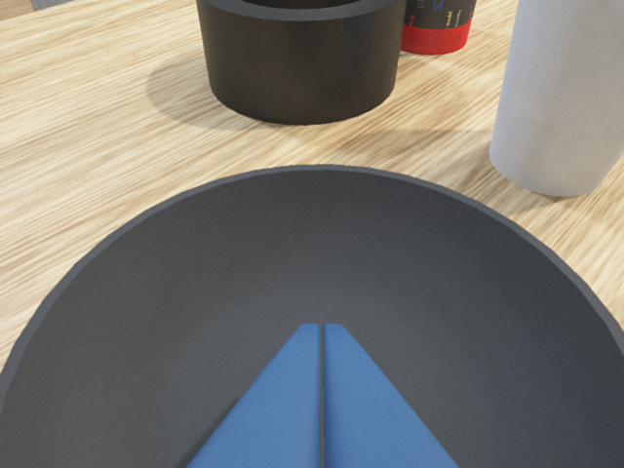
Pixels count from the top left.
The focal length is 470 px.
I'm checking: the bowl at column 321, row 258 further than 30 centimeters from the camera?
No.
How far off is the spot at column 608, row 112 from whoever took this picture? (Unit: centimeters) Roughly is fine.
16 centimeters.
please estimate depth for the spot at column 404, row 216
(Unit: centimeters) Roughly is fine.
14 centimeters.
Measure the straight-line distance from the bowl at column 321, row 258 to the cup at column 562, row 97. (Unit: centimeters) Roughly is fine.
10 centimeters.
How far into the scene is the cup at column 562, row 97, counting from the camera? (Unit: centimeters) Roughly is fine.
16 centimeters.
What depth does the camera see the spot at column 378, row 26 at? (Unit: centimeters) Roughly is fine.
20 centimeters.
